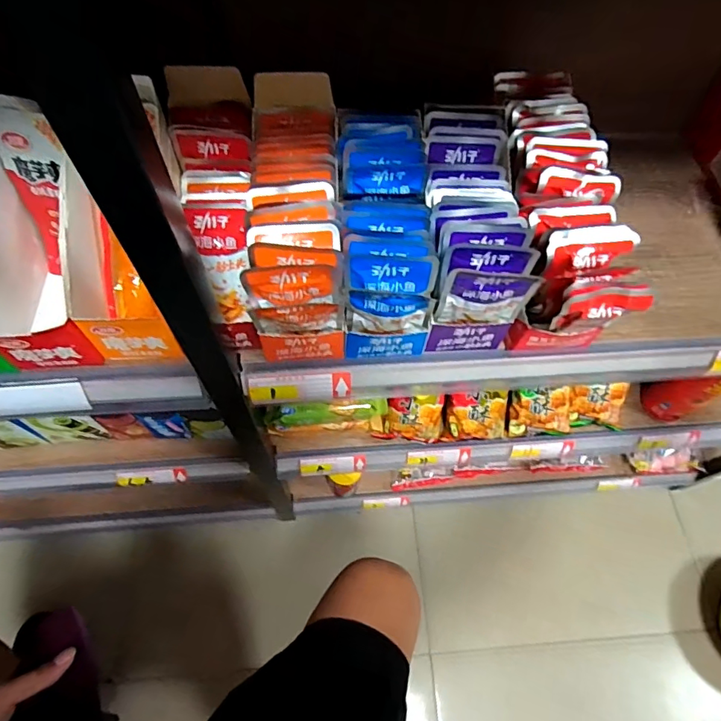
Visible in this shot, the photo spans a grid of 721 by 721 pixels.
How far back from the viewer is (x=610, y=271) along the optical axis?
36.1 cm

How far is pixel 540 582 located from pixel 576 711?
23.2 cm

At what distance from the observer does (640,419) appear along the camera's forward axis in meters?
0.72

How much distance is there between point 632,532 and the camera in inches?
41.41

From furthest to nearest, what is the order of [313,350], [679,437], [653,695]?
[653,695] > [679,437] > [313,350]

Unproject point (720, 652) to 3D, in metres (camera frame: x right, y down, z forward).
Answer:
(0.730, 0.593, 0.977)

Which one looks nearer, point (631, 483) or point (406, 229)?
point (406, 229)

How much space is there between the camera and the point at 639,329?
0.48m

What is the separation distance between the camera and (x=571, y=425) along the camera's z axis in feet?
2.30

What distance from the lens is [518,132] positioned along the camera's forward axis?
1.365 feet

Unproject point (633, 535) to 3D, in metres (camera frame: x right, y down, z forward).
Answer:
(0.596, 0.381, 1.050)

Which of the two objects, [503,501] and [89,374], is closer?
[89,374]

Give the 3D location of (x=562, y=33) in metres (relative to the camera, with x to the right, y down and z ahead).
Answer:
(0.223, -0.362, 0.533)

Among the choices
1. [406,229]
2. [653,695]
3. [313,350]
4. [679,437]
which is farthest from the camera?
[653,695]

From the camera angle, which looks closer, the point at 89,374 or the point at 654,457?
the point at 89,374

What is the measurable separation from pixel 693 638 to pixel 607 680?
0.21 metres

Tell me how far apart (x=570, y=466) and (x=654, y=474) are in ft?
0.58

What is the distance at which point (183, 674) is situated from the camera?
0.92m

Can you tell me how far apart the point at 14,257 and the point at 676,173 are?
28.01 inches

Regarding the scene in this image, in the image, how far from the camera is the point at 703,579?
104.5 centimetres

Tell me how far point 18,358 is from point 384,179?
33.8cm

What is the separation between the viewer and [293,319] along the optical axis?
35.2 centimetres

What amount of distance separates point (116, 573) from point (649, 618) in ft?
3.63
